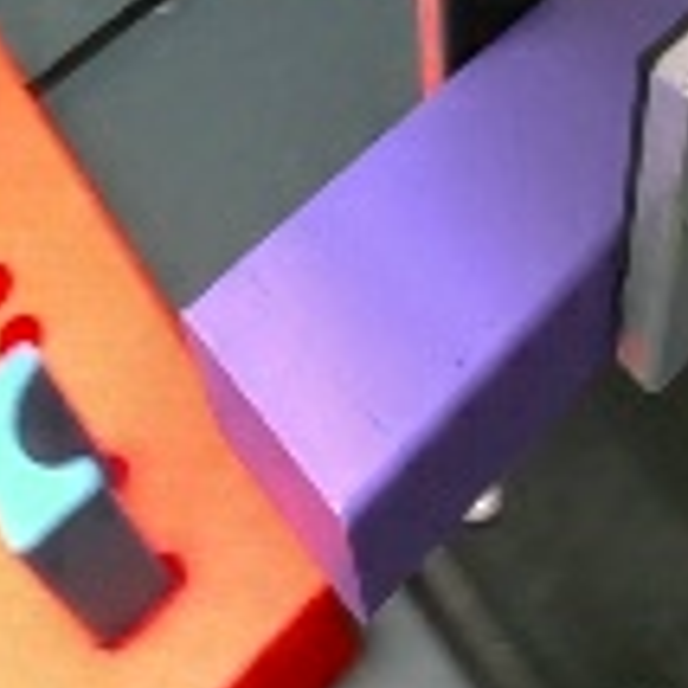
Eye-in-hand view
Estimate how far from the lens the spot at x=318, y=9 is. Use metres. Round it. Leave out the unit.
0.43
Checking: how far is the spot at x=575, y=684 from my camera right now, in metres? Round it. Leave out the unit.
0.29
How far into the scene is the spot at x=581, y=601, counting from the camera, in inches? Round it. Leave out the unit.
12
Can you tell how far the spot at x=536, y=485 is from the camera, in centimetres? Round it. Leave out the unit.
32
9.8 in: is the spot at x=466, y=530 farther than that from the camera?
yep
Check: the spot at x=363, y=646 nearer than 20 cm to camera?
nope
